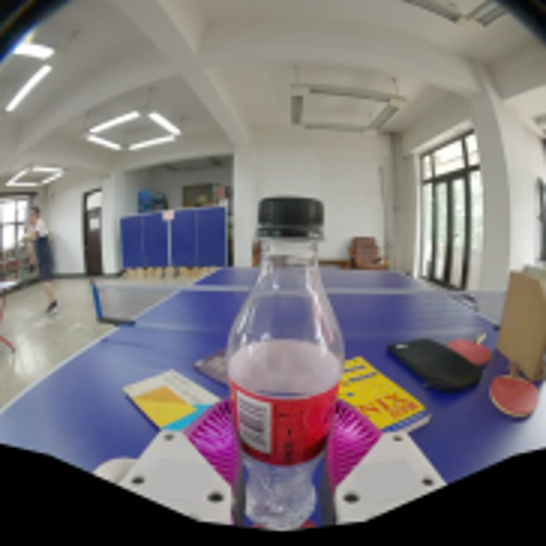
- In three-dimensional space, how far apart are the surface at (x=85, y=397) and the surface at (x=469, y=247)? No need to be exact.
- 473 centimeters
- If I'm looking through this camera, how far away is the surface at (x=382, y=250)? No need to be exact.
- 592 centimeters
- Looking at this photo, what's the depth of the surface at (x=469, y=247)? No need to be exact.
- 338 centimeters
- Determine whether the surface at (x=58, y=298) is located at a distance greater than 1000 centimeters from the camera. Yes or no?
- no
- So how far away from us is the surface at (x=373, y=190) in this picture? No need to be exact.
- 570 centimeters
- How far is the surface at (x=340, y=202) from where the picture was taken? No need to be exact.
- 581 centimeters
